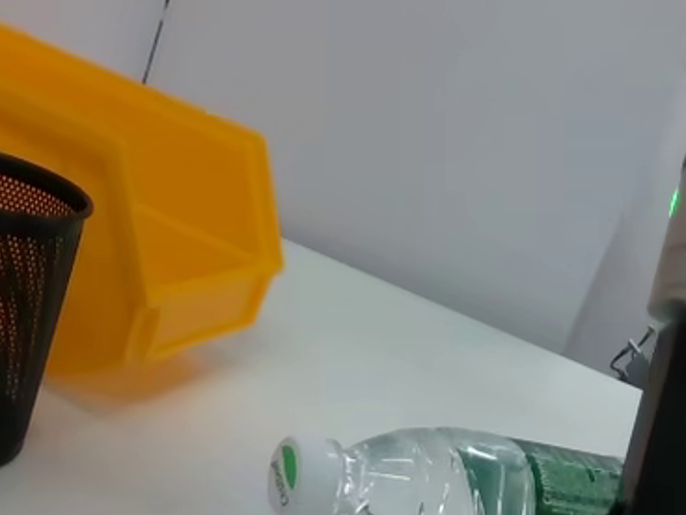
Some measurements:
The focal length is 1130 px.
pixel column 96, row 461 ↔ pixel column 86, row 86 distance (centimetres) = 25
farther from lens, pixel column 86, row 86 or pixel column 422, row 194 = pixel column 422, row 194
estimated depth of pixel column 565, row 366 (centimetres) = 85
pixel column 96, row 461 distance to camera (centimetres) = 46
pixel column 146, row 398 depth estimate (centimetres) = 53
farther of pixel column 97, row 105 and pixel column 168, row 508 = pixel column 97, row 105
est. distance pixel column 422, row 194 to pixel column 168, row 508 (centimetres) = 53
